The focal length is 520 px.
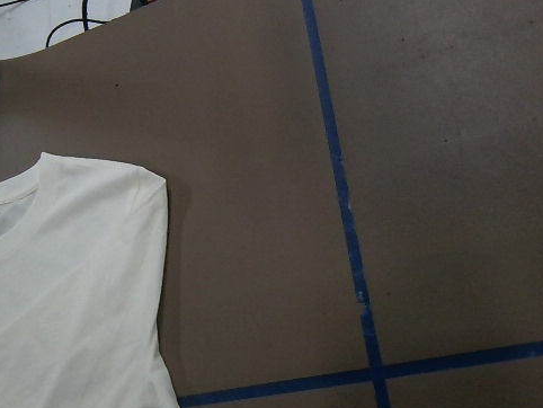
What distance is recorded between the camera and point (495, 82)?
41.0 centimetres

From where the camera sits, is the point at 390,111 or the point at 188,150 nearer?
the point at 390,111

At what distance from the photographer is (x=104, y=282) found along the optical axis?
1.659 feet

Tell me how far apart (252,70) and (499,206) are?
0.831ft

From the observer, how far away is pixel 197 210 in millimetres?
489

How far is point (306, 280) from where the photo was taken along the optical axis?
43.6 centimetres

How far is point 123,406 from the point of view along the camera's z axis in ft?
1.538

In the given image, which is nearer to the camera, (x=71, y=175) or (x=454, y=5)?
(x=454, y=5)

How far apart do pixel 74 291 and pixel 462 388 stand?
365 mm

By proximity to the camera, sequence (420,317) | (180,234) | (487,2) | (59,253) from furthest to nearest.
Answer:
(59,253)
(180,234)
(487,2)
(420,317)

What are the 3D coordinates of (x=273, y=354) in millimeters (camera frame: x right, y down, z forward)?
(1, 125, 434)

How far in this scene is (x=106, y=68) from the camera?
0.564m

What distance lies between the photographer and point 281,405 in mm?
423

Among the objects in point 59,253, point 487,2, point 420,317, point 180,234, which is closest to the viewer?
point 420,317

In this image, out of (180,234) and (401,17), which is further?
(180,234)

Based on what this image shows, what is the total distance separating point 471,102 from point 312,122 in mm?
133

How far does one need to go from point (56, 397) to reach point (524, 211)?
1.464 feet

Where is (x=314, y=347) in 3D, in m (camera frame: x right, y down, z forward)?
(0.035, 0.117, 0.422)

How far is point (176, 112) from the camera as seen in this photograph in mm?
520

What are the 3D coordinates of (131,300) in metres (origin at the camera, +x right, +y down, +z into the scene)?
(-0.131, 0.090, 0.492)

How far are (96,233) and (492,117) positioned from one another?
0.382m

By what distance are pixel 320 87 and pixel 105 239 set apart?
0.255 m

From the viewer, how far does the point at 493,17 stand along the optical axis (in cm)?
42.0
